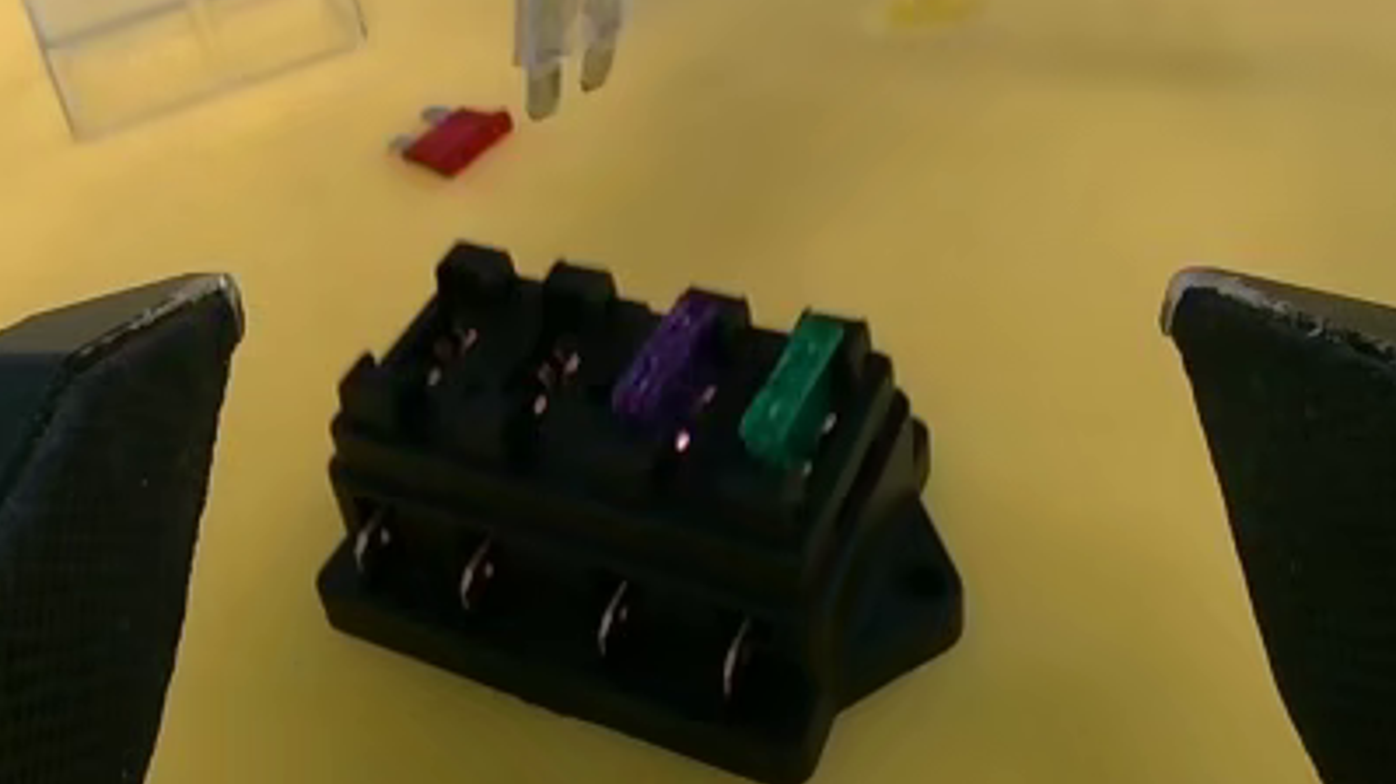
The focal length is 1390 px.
If the camera moved only as far as the green fuse @ (799, 390) is away, would it still fall short of the red fuse @ (460, 138)?
Answer:
yes
The red fuse @ (460, 138) should sit in the middle of the final image. Adding canvas is not allowed, only trimming: which side, left or right?
Answer:
right
Would a line sliding down from the top of the photo reach the red fuse @ (460, 138) before the purple fuse @ (673, 362)?
Answer:
yes
If this were one lens of a stereo pair, which would show the smaller disparity between left and right images: the red fuse @ (460, 138) or the purple fuse @ (673, 362)?
Answer:
the red fuse
If the wrist turned the camera away from the red fuse @ (460, 138), would it be turning right or left?
Answer:
right
